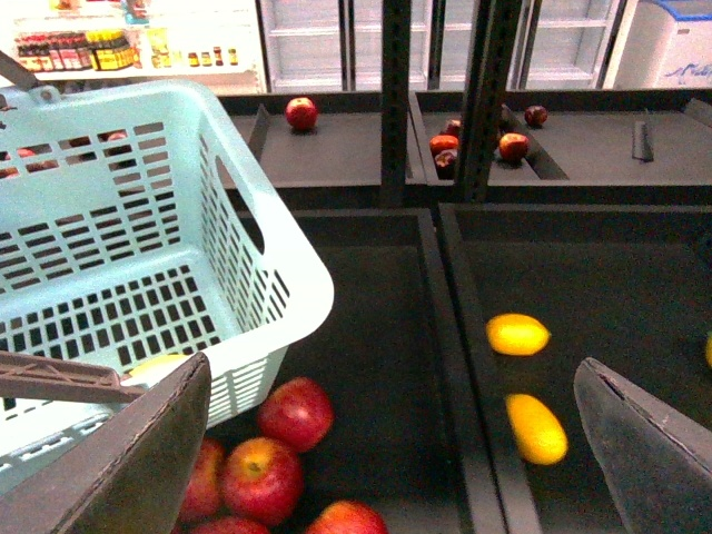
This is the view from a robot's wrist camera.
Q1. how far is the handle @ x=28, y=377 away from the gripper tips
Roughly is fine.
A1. about 156 mm

